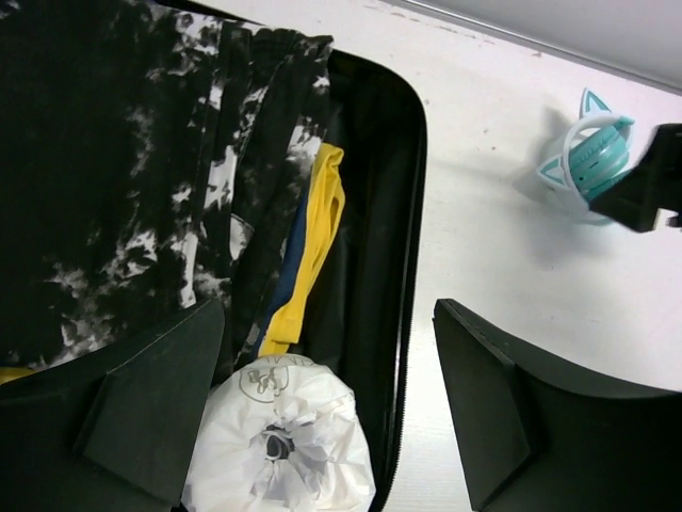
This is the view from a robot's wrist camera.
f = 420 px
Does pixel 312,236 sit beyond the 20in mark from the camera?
No.

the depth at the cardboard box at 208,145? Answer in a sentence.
The camera can't see the cardboard box from here.

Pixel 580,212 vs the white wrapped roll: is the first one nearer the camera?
No.

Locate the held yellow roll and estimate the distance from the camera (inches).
There isn't a held yellow roll in this view.

